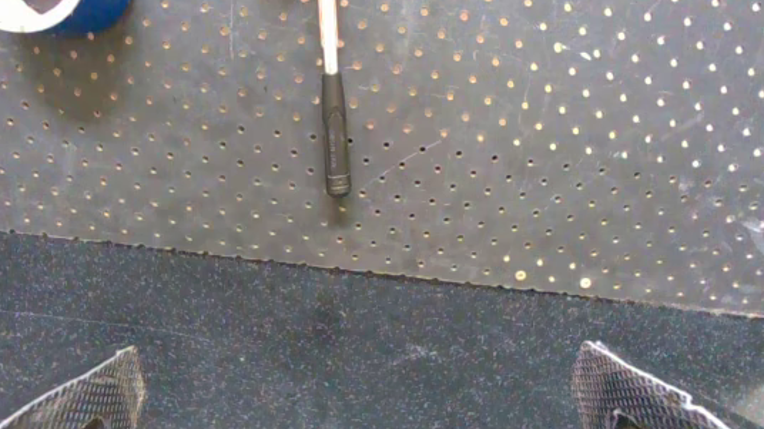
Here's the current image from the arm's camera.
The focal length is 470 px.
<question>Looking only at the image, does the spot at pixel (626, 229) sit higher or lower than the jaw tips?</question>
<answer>higher</answer>
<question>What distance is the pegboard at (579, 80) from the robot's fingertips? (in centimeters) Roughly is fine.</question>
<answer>around 29cm</answer>
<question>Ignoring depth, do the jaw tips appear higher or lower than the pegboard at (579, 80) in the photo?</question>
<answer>lower</answer>
